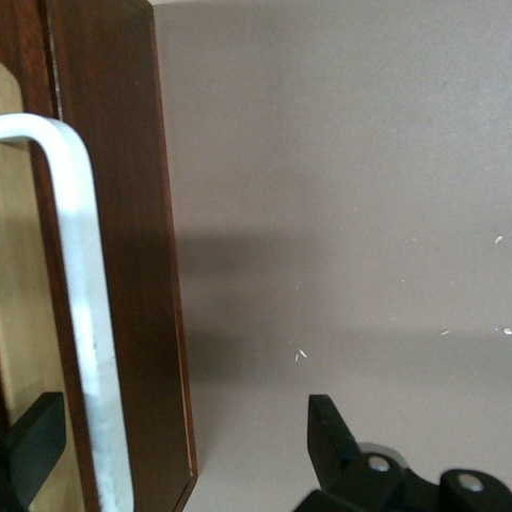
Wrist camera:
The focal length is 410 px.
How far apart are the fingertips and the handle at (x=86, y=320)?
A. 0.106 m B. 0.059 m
B
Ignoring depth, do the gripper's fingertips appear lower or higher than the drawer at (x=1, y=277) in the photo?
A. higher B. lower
B
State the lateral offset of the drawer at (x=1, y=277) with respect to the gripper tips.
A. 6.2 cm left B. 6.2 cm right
A
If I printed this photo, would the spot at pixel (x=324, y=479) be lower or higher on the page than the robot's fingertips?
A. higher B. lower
B
